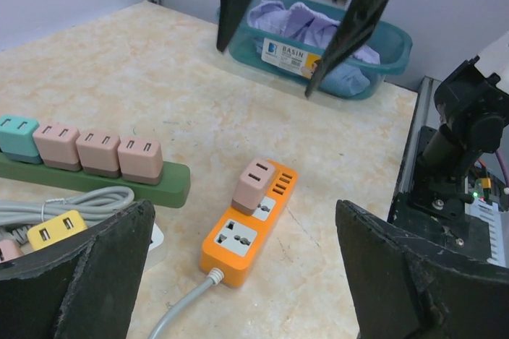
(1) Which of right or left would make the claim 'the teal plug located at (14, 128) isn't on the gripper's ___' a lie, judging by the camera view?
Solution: left
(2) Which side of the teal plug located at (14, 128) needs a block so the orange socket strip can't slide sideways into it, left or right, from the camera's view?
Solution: right
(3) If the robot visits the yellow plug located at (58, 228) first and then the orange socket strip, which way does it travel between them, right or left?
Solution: right
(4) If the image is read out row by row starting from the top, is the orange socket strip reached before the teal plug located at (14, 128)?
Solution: no
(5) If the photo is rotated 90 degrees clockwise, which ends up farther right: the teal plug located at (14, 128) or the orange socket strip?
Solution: the teal plug
